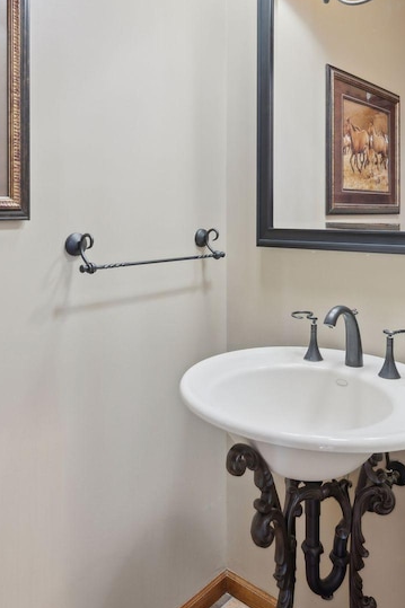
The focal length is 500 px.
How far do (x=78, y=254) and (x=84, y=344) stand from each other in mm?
234

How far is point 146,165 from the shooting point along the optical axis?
1385 mm

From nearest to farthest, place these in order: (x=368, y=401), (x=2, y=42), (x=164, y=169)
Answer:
1. (x=2, y=42)
2. (x=368, y=401)
3. (x=164, y=169)

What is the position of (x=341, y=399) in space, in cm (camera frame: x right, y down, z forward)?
(34, 23, 128)

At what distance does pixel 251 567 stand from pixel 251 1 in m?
1.84

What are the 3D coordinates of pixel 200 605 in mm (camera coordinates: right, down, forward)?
(0, 921, 1768)

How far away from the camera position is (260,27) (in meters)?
1.43

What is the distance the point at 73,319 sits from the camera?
4.25ft

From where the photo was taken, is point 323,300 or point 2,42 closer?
point 2,42

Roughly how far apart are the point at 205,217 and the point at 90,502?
0.85m

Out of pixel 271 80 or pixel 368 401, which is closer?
pixel 368 401

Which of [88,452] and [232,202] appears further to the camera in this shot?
[232,202]

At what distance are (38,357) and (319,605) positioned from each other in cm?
111

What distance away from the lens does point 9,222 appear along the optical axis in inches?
44.4

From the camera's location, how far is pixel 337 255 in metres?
1.39

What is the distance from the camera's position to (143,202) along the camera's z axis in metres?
1.40

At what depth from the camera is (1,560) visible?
125 cm

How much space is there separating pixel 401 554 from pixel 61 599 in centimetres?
86

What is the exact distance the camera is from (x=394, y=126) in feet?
4.03

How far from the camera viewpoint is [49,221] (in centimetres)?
120

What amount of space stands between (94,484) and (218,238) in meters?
0.79

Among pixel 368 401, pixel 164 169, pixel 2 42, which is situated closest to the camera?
pixel 2 42

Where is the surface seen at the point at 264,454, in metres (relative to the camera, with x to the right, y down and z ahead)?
(0.13, 0.30, 1.11)
